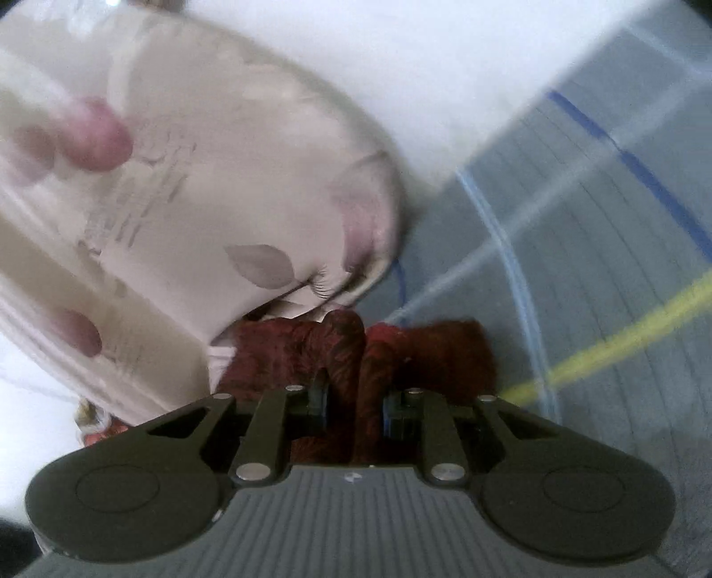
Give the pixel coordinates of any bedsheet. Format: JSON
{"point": [601, 267]}
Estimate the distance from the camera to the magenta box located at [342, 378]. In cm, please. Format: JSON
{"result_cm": null}
